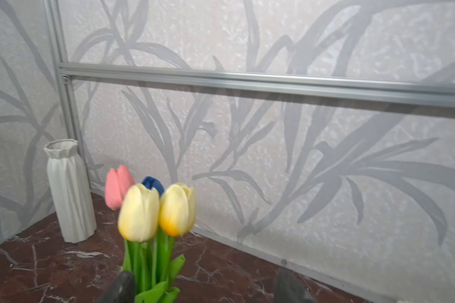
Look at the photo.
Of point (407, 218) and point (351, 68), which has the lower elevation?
point (407, 218)
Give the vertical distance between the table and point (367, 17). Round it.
roughly 48 cm
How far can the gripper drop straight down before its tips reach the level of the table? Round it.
roughly 36 cm
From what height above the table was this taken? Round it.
roughly 44 cm
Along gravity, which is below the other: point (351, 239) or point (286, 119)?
point (351, 239)
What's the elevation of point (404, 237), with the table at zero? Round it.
roughly 12 cm
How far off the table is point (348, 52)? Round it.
roughly 43 cm
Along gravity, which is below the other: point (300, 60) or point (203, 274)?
point (203, 274)
